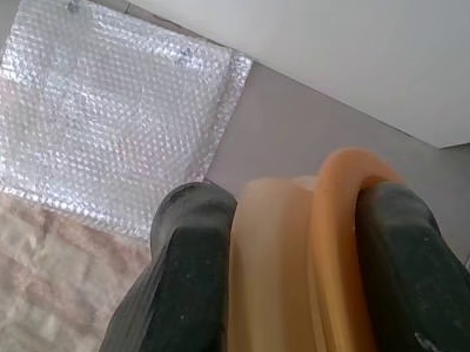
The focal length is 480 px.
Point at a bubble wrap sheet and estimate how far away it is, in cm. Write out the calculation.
Location: (105, 112)
Opposite edges: (65, 212), (136, 19)
Apparent size = √((136 - 65)² + (212 - 19)²) = 206 px
Real size ≈ 27.5 cm
Depth = focal length · real size / apparent size = 480 · 27.5 / 206 = 64.1 cm
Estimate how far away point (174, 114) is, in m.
0.64
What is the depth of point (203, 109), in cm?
63.7
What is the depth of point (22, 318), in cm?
64.3
